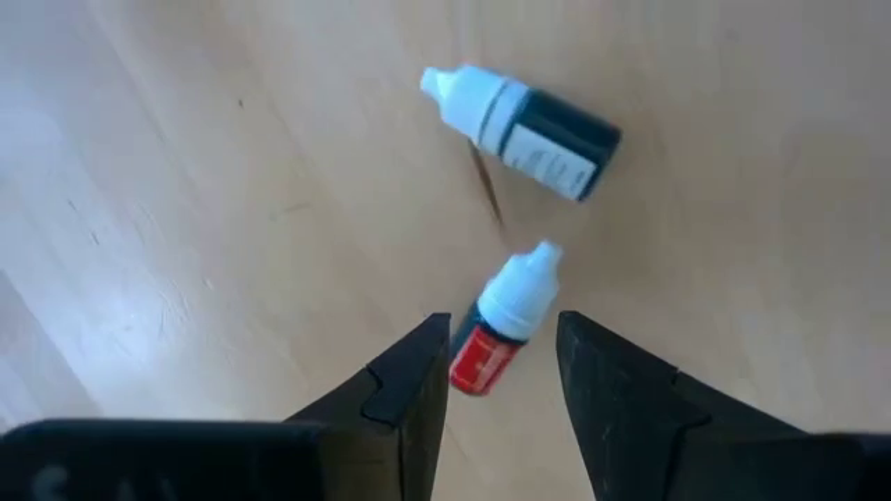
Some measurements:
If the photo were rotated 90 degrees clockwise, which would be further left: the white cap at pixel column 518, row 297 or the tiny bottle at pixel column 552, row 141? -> the white cap
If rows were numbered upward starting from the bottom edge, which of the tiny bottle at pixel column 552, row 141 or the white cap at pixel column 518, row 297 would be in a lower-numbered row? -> the white cap
